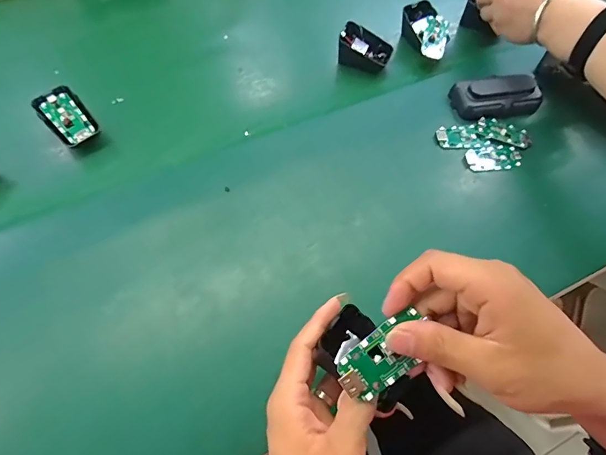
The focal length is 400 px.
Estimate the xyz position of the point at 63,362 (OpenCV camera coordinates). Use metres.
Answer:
(-0.209, 0.118, 0.365)

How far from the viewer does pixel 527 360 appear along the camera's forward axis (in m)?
0.204

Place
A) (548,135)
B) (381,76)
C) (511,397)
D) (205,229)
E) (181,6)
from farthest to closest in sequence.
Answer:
(181,6) → (381,76) → (548,135) → (205,229) → (511,397)

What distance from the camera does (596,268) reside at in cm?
40.7

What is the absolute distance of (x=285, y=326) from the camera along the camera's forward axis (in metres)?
0.379

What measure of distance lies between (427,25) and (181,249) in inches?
16.63

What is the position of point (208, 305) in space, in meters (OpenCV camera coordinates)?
(-0.088, 0.074, 0.385)

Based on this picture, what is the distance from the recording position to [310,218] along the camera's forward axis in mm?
418

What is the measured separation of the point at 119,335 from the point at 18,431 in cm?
9.9

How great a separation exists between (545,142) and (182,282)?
1.435 ft

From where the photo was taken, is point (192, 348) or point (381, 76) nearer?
point (192, 348)

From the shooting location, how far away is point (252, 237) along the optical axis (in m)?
0.411

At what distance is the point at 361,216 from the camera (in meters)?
0.418

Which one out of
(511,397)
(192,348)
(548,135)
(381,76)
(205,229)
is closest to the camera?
(511,397)

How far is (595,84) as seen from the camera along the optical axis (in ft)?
1.332

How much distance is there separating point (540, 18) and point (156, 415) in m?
0.568

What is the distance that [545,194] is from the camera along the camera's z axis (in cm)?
43.9

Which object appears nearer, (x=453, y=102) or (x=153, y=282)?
(x=153, y=282)

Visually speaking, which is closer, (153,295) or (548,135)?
(153,295)

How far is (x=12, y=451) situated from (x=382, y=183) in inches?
15.79

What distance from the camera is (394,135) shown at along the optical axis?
448 millimetres

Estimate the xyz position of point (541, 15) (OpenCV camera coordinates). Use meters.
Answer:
(0.269, -0.239, 0.437)

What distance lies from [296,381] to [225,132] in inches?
12.74
